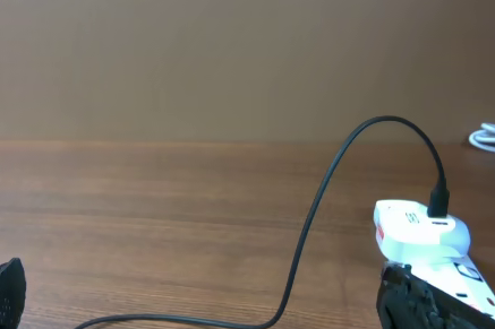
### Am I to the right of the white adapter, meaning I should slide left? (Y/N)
N

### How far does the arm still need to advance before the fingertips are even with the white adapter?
6.9 inches

